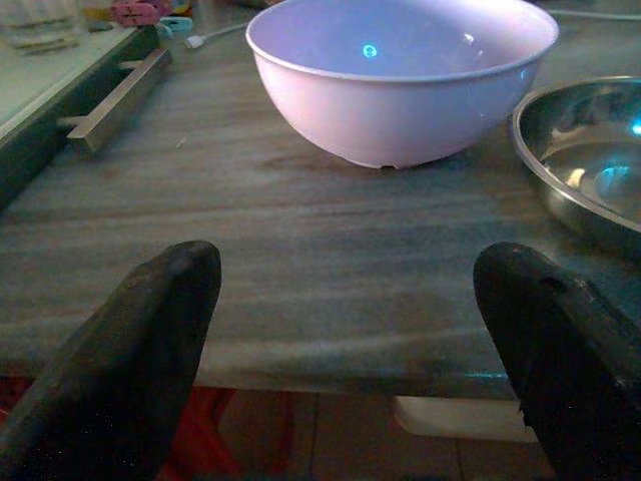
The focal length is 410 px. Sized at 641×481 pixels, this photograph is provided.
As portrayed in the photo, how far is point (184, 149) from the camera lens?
23.4 cm

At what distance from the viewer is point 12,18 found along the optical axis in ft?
0.955

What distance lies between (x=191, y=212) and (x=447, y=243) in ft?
0.391

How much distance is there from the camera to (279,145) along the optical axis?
0.233m

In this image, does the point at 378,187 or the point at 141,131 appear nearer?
the point at 378,187

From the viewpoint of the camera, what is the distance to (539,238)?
6.84 inches

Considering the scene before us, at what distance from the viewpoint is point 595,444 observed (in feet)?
0.200

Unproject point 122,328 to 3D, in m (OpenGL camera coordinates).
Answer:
(-0.031, -0.013, -0.062)

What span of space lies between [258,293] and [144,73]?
0.216m

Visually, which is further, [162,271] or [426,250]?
[426,250]

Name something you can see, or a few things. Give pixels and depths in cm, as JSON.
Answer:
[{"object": "lilac bowl", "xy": [401, 81], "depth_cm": 14.1}]

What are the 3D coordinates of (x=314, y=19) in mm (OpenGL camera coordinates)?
(-5, 127, -227)

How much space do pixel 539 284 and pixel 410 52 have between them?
207 millimetres

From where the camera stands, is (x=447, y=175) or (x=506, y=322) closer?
(x=506, y=322)

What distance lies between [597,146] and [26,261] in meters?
0.280

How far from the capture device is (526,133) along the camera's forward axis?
0.637 ft

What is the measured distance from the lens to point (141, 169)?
0.726 feet

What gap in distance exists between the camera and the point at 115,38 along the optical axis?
0.327 meters
